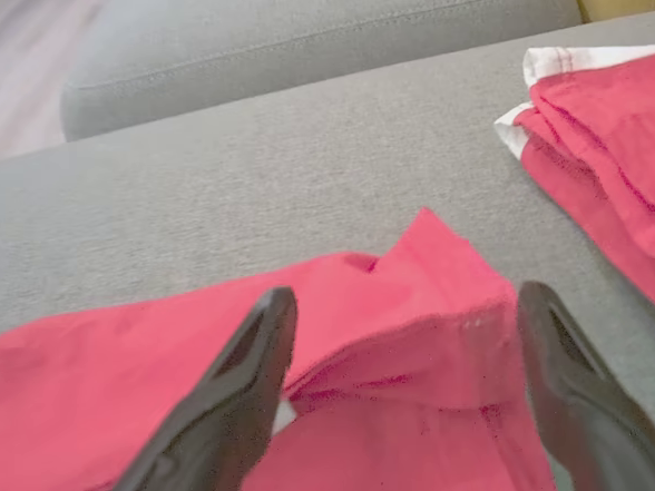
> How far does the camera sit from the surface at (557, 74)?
9.1 inches.
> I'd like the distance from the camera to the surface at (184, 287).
9.6 inches, roughly.
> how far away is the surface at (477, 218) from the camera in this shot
Roughly 8.9 inches.
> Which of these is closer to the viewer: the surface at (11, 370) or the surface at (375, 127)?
The surface at (11, 370) is in front.
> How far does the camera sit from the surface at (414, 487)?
It's about 6.0 inches away.
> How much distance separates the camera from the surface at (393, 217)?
Depth: 9.5 inches.
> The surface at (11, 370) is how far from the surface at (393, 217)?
My estimate is 6.2 inches.
